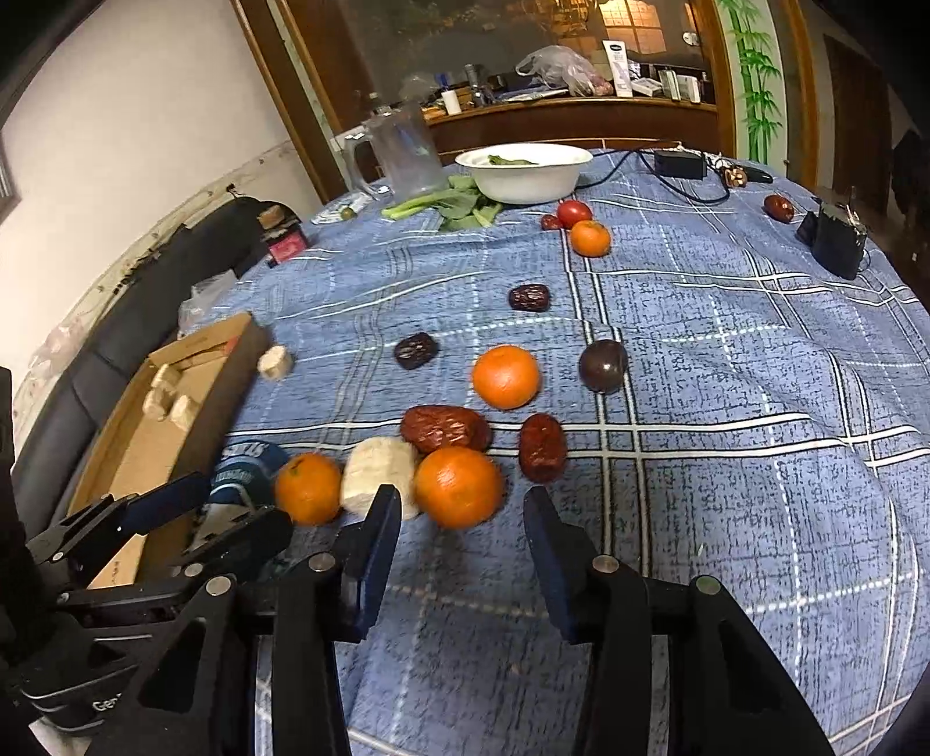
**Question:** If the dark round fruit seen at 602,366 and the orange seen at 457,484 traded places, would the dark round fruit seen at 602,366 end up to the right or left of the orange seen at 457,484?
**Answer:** Left

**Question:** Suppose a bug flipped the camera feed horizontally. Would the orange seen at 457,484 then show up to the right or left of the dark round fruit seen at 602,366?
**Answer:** Right

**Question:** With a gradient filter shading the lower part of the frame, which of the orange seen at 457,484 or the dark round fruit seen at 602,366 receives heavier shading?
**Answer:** The orange

